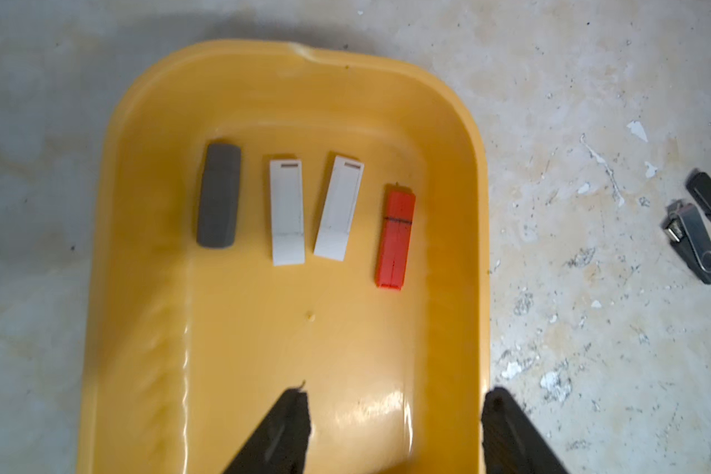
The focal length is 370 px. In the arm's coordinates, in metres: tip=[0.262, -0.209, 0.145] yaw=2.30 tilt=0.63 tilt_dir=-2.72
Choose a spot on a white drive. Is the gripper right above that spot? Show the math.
White drive: at (287, 211)
Going straight down, the gripper lands at: (355, 313)
Gap right in the picture ≈ -0.040 m
Gap up in the picture ≈ 0.056 m
Picture right, in the arm's axes = (cos(yaw), sin(yaw)) = (cos(2.30), sin(2.30)) = (-0.666, 0.746)
Picture up, in the arm's axes = (-sin(yaw), cos(yaw)) = (-0.746, -0.666)
Move = gap right × picture right + gap up × picture up = -0.040 × (-0.666, 0.746) + 0.056 × (-0.746, -0.666) = (-0.015, -0.067) m
Goal = tip + move = (0.262, -0.209) + (-0.015, -0.067) = (0.247, -0.276) m
Distance to move = √((-0.015)² + (-0.067)²) = 0.069 m
Lined up (within 0.02 m)? 0.069 ≥ 0.02, so no
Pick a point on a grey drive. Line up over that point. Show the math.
Grey drive: at (220, 196)
Going straight down, the gripper lands at: (355, 313)
Gap right in the picture ≈ -0.076 m
Gap up in the picture ≈ 0.064 m
Picture right, in the arm's axes = (cos(yaw), sin(yaw)) = (cos(2.30), sin(2.30)) = (-0.666, 0.746)
Picture up, in the arm's axes = (-sin(yaw), cos(yaw)) = (-0.746, -0.666)
Move = gap right × picture right + gap up × picture up = -0.076 × (-0.666, 0.746) + 0.064 × (-0.746, -0.666) = (0.003, -0.099) m
Goal = tip + move = (0.262, -0.209) + (0.003, -0.099) = (0.265, -0.308) m
Distance to move = √(0.003² + (-0.099)²) = 0.099 m
Lined up before the move (within 0.02 m)? 0.099 ≥ 0.02, so no
